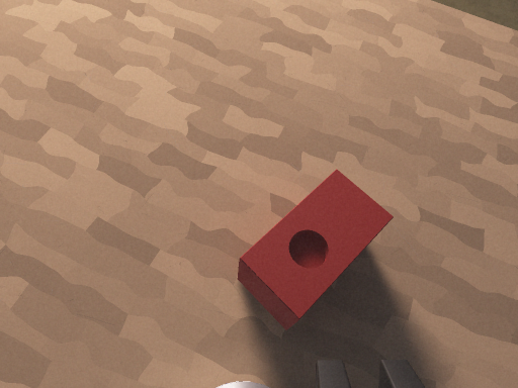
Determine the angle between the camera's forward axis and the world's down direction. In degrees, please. 27
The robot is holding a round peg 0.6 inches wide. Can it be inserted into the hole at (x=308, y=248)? yes
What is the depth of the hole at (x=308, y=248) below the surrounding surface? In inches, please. 0.3
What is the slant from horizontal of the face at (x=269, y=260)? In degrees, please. 0
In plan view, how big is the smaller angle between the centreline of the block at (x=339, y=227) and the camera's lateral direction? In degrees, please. 45
